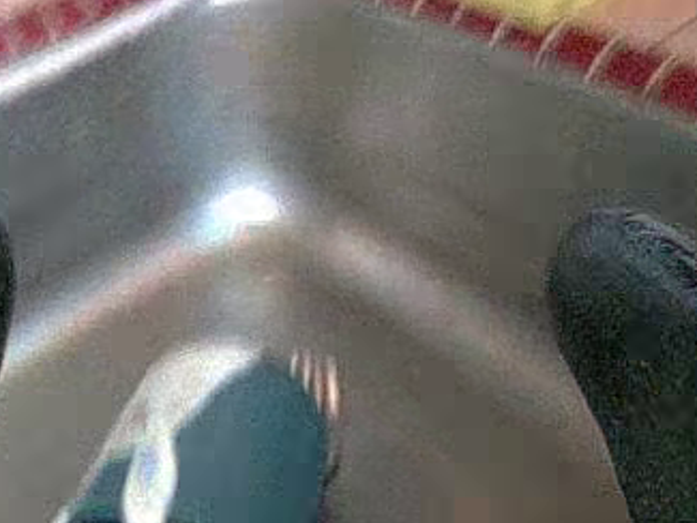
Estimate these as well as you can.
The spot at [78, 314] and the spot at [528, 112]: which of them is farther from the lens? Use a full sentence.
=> Out of the spot at [78, 314] and the spot at [528, 112], the one further from the camera is the spot at [78, 314].
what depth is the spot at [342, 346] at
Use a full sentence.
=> The distance between the camera and the spot at [342, 346] comes out to 40.0 centimeters.
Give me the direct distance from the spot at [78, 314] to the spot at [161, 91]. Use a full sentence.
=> The distance from the spot at [78, 314] to the spot at [161, 91] is 11.1 centimeters.
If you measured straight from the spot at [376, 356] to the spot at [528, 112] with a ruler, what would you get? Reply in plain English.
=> Straight-line distance, the spot at [376, 356] to the spot at [528, 112]: 13.1 centimeters.
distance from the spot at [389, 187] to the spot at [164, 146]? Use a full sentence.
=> The spot at [389, 187] and the spot at [164, 146] sit about 10.5 centimeters from each other.
